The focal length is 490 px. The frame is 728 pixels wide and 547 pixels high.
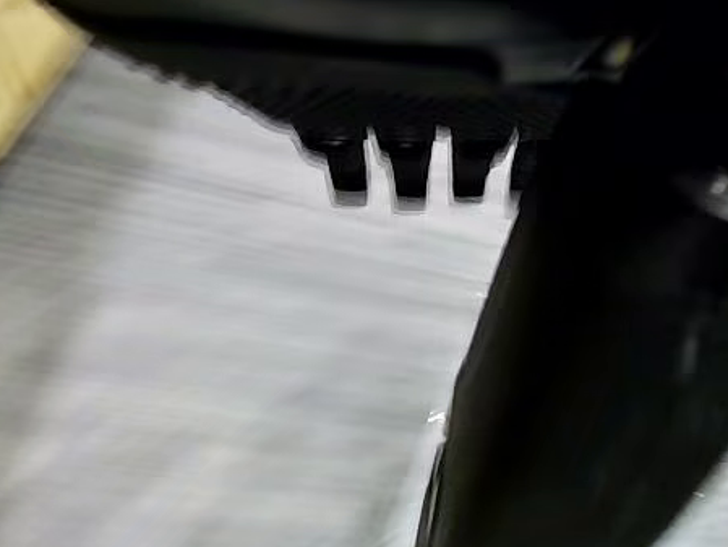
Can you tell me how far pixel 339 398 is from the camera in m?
0.760

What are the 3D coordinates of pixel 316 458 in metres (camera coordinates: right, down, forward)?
(-0.062, 0.256, 0.708)

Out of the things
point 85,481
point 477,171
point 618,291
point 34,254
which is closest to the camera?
point 618,291

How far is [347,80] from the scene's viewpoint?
6.8cm

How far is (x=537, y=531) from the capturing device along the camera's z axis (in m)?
0.079

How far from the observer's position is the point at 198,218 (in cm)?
89.2

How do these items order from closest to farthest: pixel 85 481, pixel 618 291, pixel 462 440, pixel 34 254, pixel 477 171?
pixel 618 291
pixel 462 440
pixel 477 171
pixel 85 481
pixel 34 254

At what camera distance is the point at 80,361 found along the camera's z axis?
0.734 meters

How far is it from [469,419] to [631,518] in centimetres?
2.9

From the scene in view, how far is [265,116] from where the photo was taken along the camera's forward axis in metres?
0.083

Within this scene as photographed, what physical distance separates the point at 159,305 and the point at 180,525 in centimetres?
30.8

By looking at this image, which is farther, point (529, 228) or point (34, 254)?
point (34, 254)

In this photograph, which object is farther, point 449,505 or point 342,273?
point 342,273

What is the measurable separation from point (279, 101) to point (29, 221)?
0.902m

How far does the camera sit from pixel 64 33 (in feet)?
3.178

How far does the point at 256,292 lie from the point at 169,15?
31.16 inches

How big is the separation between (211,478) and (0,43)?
0.691 m

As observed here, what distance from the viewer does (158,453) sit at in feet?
2.249

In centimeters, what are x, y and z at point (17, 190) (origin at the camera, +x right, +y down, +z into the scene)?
(-53.7, -13.1, 85.5)

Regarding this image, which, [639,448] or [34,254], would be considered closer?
[639,448]

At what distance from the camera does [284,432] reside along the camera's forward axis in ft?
2.370

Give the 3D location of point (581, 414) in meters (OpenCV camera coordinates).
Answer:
(0.030, 0.020, 0.065)

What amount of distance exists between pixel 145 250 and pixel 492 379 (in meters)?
0.847
